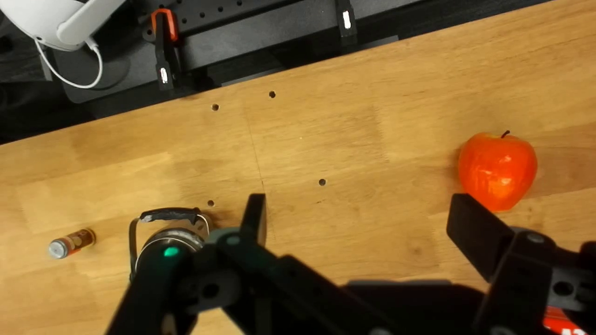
- Say whether pixel column 186, row 46 is located less than 96 cm from the camera that shot this. (Y/N)
- Y
- Order pixel column 576, row 32 and pixel column 153, row 152 by distance to the camera: which is closest?
- Pixel column 576, row 32 is closer to the camera.
- How much distance separates the camera from pixel column 510, row 131?
- Looks like 40.5 cm.
- Give the 3D distance separating pixel column 510, row 131 and pixel column 451, row 93.
- Estimated: 8.2 cm.
- For this image, determine the depth of pixel column 373, row 169.
- That's 43.6 cm.
